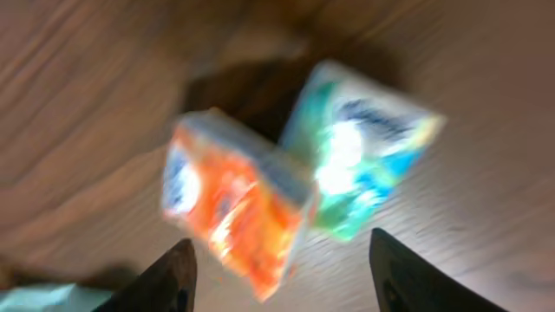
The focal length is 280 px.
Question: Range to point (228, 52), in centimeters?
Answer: 12.9 cm

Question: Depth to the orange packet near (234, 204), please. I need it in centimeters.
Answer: 11.6 cm

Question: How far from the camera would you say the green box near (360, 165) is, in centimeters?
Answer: 11.8 cm

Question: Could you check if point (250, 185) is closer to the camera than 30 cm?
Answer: Yep

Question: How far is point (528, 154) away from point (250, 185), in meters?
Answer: 0.145 m

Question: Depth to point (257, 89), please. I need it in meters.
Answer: 0.136 m

